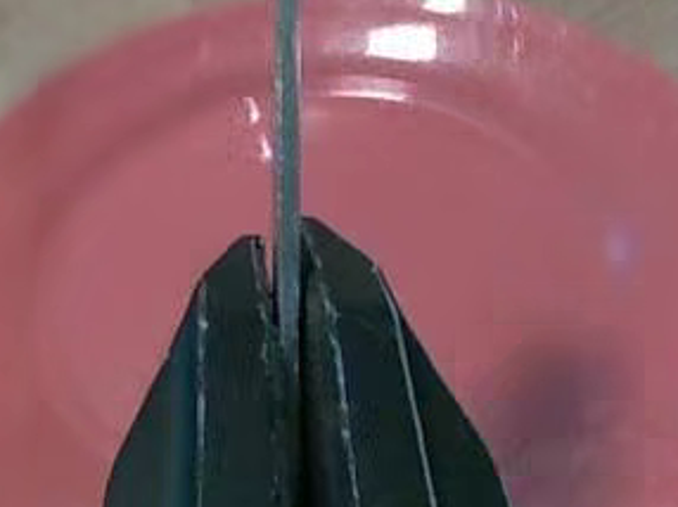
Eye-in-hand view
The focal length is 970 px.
Q: Does the plate at (570, 278) sit beyond the 20 cm mark from the camera? Reply YES or NO.
A: YES.
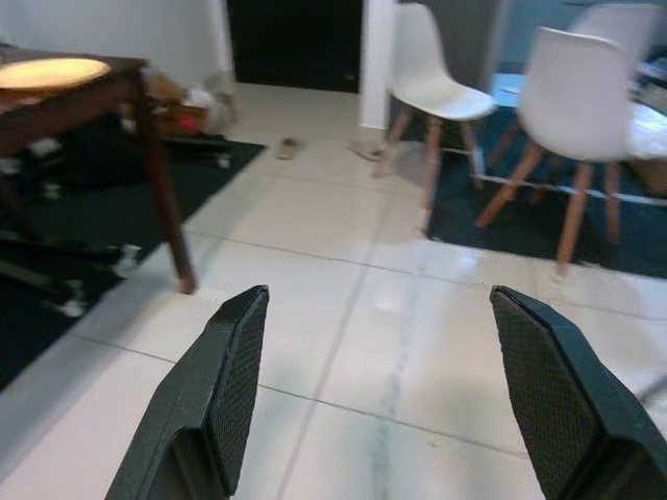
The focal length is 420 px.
Q: Does the spot at (368, 359) sit beyond the 70 cm mark from the camera? Reply YES or NO.
A: YES.
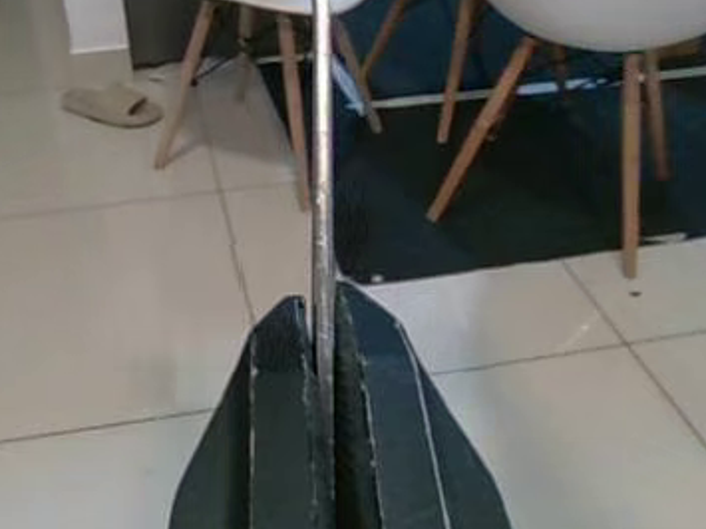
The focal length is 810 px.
Q: Does the spot at (623, 349) sit beyond the 220 cm mark from the camera? Reply YES or NO.
A: NO.
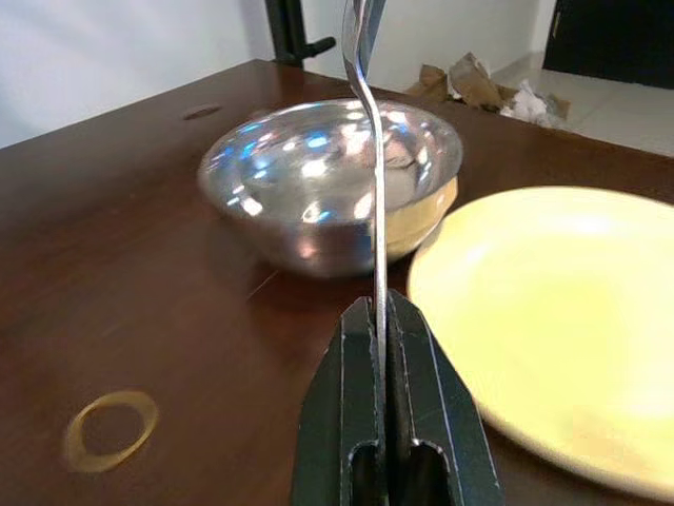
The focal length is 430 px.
Q: Does the spot at (95, 318) sit beyond the 15 cm mark from the camera? Reply YES or NO.
A: YES.
